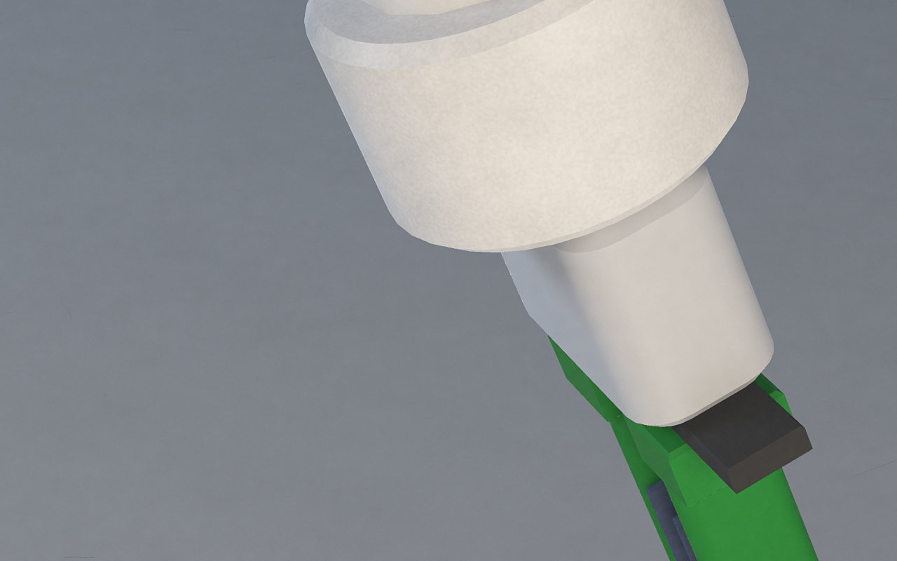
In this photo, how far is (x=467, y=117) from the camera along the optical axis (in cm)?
44.6

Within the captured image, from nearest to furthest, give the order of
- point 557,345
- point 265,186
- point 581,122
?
point 581,122
point 557,345
point 265,186

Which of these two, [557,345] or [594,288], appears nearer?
[594,288]

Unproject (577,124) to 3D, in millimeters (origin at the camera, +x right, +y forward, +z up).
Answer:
(22, 446, 27)

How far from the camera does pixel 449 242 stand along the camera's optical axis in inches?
18.42

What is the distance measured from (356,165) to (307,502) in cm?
44.1

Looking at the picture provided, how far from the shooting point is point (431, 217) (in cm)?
46.6

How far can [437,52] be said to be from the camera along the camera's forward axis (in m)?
0.44

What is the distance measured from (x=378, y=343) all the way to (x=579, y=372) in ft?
2.62

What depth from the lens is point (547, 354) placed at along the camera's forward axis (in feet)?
4.32

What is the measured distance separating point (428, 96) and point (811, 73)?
4.364 ft

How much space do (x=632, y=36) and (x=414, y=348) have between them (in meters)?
0.88

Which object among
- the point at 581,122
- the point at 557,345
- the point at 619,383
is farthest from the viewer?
the point at 557,345

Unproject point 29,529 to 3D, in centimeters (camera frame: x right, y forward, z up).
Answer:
(-18.2, 113.6, -10.8)

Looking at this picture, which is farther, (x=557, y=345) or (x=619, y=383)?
(x=557, y=345)

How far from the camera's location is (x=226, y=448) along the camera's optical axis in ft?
3.98

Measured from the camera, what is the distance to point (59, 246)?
144.3cm

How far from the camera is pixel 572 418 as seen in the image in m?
1.25

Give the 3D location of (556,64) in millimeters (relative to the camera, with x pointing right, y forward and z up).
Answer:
(18, 440, 36)

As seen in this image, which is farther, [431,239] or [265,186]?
[265,186]

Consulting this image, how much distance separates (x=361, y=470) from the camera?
1192 millimetres

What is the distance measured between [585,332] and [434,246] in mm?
968

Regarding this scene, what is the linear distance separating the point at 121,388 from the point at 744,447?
82.6cm
